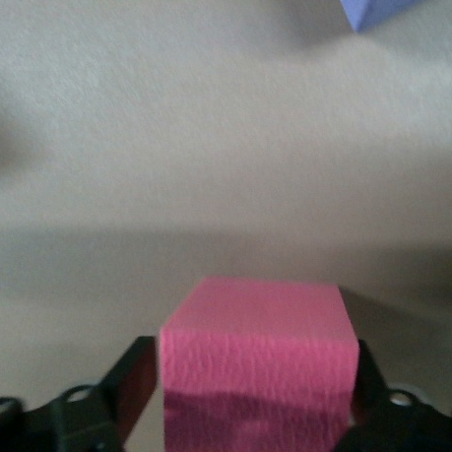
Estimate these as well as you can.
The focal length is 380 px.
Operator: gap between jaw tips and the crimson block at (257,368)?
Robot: Close to 6 cm.
